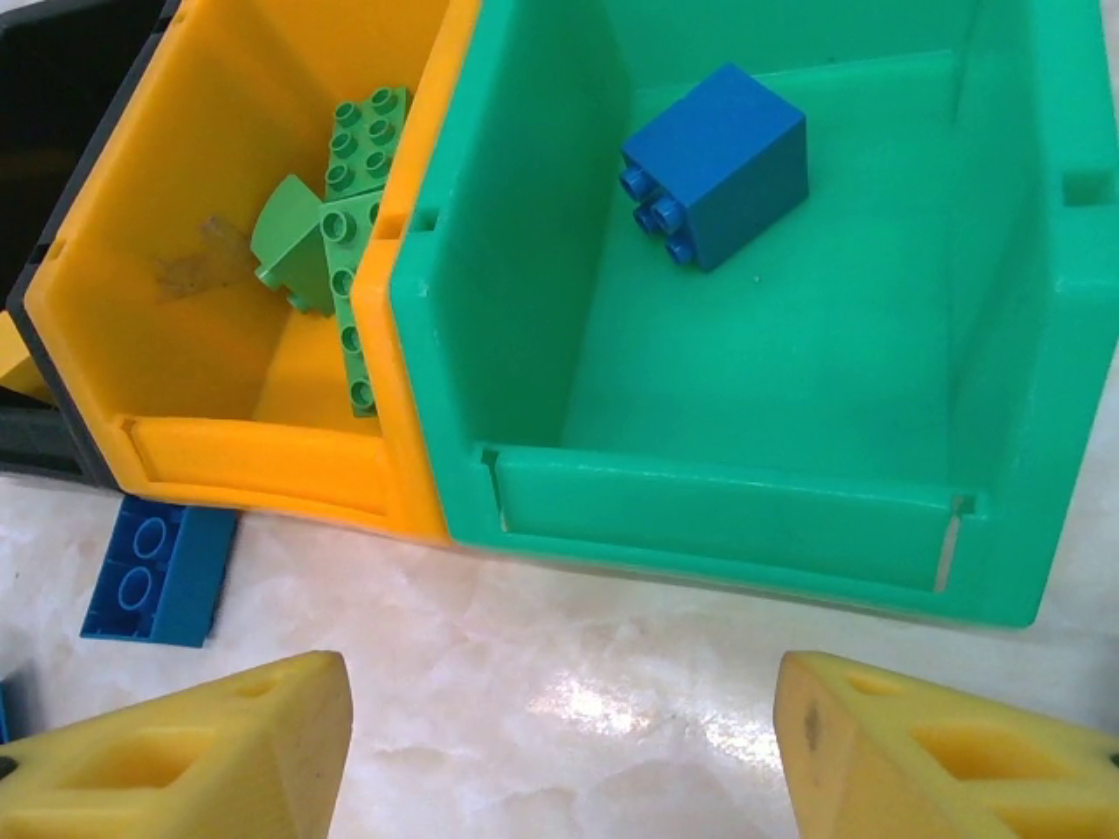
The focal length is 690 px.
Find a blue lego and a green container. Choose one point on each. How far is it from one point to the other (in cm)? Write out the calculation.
Blue lego: pixel (717, 166), depth ≈ 17.8 cm
Green container: pixel (845, 415), depth ≈ 17.3 cm
Gap across the image ≈ 7.2 cm
Depth gap = 17.8 - 17.3 = 0.5 cm
Straight-line distance = √(gap across the image² + depth gap²) = √(7.2² + 0.5²) = 7.2 cm
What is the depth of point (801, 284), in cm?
19.1
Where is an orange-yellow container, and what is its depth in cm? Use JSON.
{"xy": [207, 388], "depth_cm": 22.7}
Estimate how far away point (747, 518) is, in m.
0.135
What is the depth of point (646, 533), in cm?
14.5
